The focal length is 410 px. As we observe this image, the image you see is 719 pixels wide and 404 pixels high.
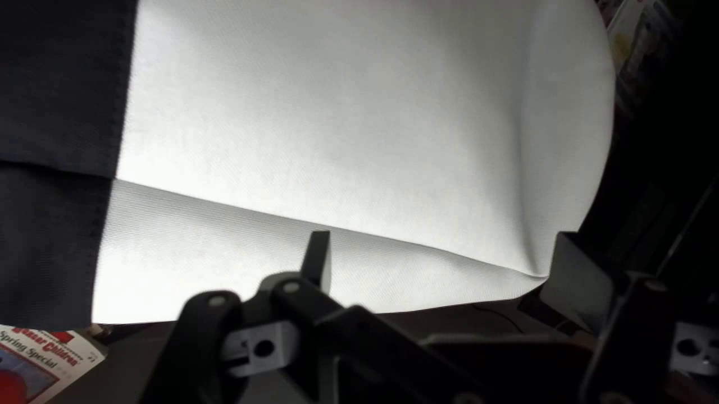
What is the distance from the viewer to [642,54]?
2.924 feet

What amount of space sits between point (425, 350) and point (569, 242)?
0.295 feet

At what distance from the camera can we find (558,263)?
0.510 feet

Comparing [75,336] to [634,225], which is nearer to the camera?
[75,336]

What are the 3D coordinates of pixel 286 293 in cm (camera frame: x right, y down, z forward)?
(-2.0, 2.4, 11.1)

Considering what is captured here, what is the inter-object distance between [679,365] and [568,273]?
40 mm

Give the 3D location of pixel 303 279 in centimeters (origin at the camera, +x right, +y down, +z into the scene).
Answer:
(-1.7, 2.2, 11.9)

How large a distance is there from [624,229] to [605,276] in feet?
3.112

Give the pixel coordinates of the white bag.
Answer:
(337,123)

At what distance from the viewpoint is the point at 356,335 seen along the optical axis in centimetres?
8.8

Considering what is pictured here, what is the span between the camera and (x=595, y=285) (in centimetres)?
13.0

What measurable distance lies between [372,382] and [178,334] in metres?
0.046

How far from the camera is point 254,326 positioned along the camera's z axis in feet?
0.362

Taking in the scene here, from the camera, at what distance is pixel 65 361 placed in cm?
49.1

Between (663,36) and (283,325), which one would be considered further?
(663,36)

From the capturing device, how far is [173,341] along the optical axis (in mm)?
92

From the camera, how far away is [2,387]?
0.449 metres

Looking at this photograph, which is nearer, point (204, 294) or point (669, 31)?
point (204, 294)
